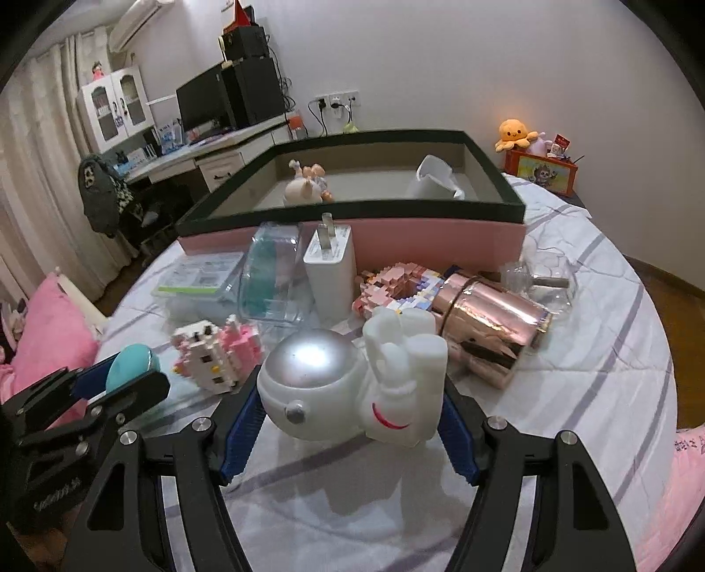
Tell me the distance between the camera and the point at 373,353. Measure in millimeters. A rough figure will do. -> 77 millimetres
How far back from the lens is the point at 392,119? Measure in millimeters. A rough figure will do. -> 1109 millimetres
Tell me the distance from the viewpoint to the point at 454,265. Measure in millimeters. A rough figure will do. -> 174 millimetres
